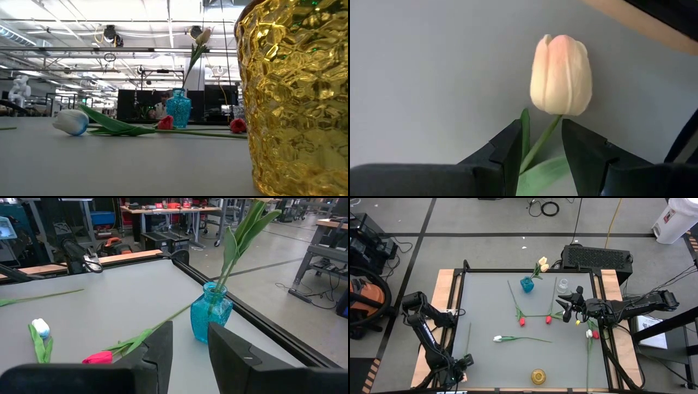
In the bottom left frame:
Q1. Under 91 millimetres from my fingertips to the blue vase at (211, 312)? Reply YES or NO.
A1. NO

